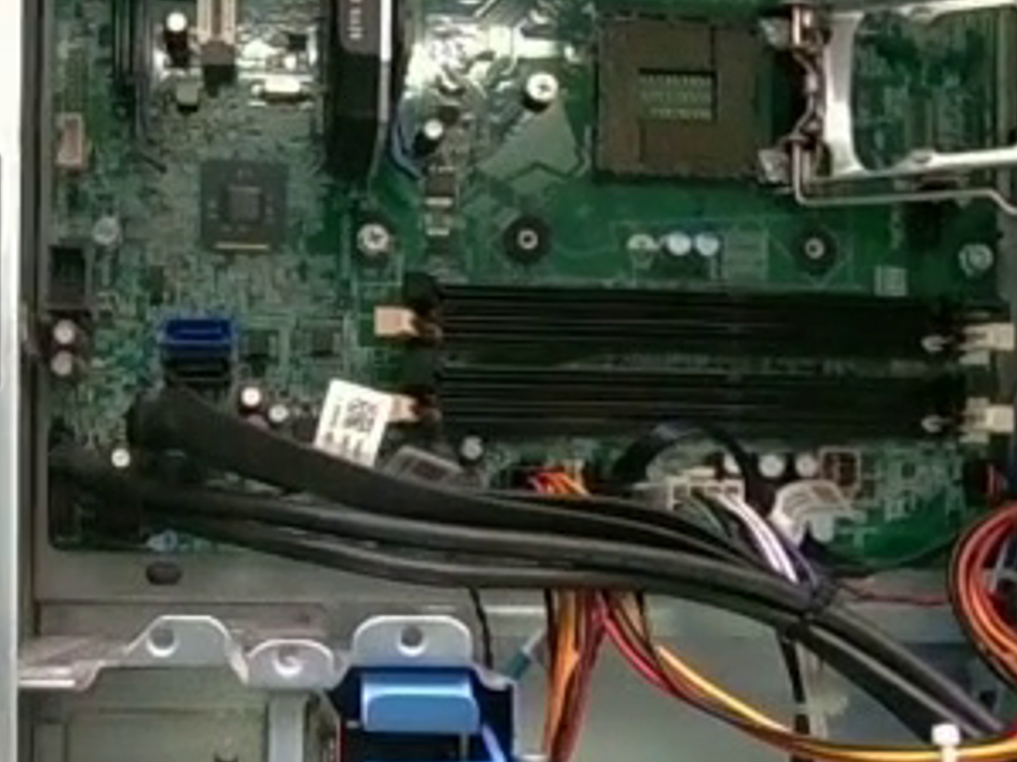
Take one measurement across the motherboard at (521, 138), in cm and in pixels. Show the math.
Actual span ≈ 23.1 cm
Edges: (48, 124), (963, 152)
Span in pixels = √((963 - 48)² + (152 - 124)²) = 915 px
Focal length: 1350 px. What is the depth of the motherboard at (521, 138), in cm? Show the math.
Distance = focal length · actual span / span in pixels = 1350 · 23.1 / 915 = 34.1 cm
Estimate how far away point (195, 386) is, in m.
0.33
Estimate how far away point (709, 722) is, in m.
0.36
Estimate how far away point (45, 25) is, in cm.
33.0
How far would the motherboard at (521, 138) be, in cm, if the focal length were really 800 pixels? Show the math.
Distance = focal length · actual span / span in pixels = 800 · 23.1 / 915 = 20.2 cm
